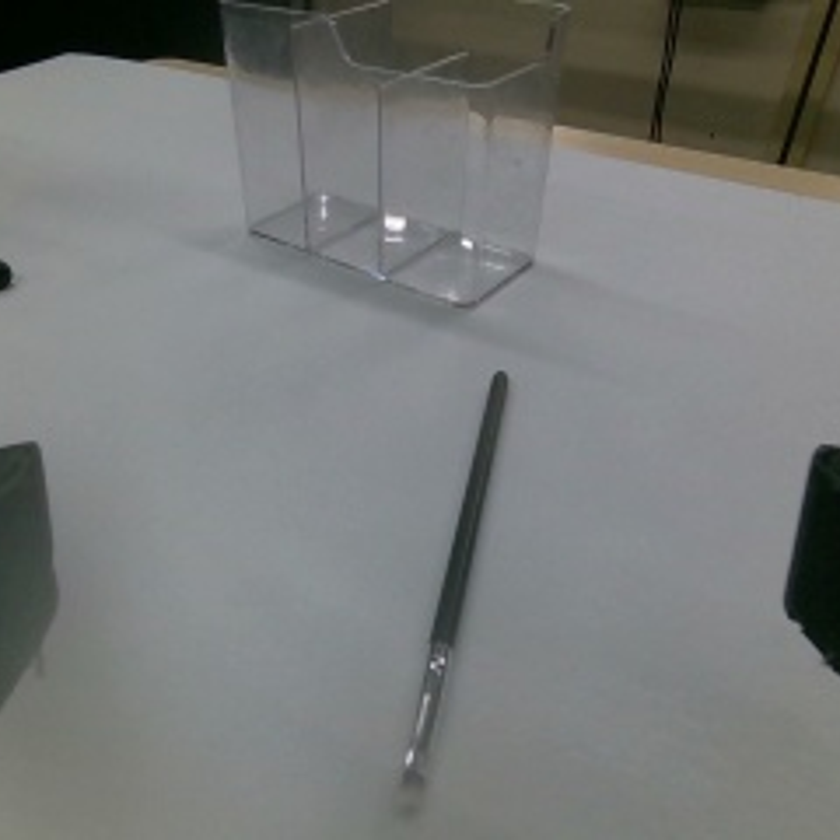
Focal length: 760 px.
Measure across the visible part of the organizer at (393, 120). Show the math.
True size ≈ 13.2 cm
Edge pixels: (239, 152), (547, 152)
Apparent size = 547 − 239 = 308 px
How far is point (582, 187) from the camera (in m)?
0.391
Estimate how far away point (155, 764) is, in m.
0.158
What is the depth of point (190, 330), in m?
0.294
